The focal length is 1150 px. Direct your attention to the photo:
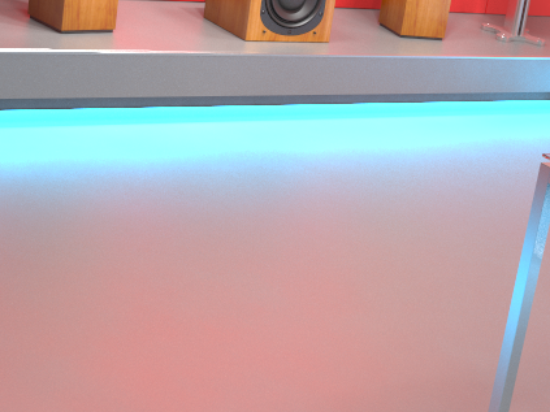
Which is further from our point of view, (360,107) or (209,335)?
(360,107)

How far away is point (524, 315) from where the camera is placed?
1855 millimetres

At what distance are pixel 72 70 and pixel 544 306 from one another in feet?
5.52

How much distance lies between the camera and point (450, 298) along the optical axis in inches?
115

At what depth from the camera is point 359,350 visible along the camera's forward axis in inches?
102

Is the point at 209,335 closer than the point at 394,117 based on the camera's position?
Yes

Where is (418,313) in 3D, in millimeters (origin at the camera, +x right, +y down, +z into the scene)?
(348, 262, 2804)

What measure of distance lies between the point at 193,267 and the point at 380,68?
65.2 inches

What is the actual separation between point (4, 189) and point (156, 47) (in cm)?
90

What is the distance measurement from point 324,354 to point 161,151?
1318 millimetres

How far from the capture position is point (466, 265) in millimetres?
3127

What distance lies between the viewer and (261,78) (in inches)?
160

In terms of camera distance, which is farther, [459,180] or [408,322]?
[459,180]

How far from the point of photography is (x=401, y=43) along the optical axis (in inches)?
179

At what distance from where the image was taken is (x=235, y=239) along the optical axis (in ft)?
10.2

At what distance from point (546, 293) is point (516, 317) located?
3.98 ft

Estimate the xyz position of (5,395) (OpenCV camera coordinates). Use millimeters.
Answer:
(-495, 350, 2256)

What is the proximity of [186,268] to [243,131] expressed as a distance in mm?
1185

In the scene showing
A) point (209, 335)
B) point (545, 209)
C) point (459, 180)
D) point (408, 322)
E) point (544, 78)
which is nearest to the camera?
point (545, 209)

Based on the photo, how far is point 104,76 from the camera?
3.77m

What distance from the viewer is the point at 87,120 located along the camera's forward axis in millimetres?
3883

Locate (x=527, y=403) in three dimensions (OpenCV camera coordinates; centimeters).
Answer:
(54, 42, 245)

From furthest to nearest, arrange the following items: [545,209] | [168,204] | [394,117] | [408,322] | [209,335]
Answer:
[394,117] > [168,204] > [408,322] > [209,335] > [545,209]
